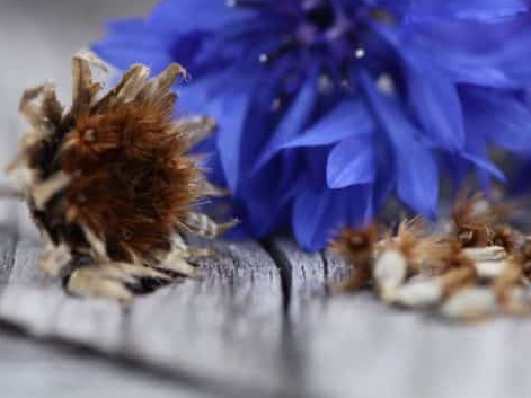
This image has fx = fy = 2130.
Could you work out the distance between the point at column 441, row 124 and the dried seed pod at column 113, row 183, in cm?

2.9

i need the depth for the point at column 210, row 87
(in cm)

18.9

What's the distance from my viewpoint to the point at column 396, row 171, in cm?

18.4

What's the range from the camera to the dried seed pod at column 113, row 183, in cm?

17.2

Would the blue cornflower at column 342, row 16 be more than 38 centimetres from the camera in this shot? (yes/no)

no

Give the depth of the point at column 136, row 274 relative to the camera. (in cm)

16.9

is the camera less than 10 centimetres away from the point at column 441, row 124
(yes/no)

no

